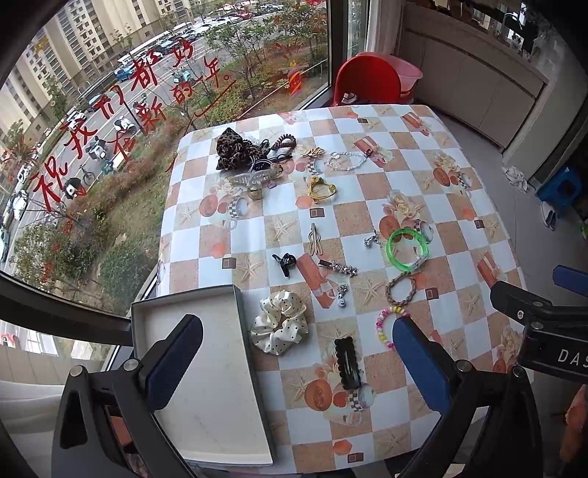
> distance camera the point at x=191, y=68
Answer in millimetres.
approximately 445mm
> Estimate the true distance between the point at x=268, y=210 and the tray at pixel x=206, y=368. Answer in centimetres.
approximately 29.9cm
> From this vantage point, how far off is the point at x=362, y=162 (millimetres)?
approximately 444mm
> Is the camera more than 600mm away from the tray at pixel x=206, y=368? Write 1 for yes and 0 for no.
0
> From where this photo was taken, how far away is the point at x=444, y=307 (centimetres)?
approximately 32.0cm
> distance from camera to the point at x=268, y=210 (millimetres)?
approximately 416mm
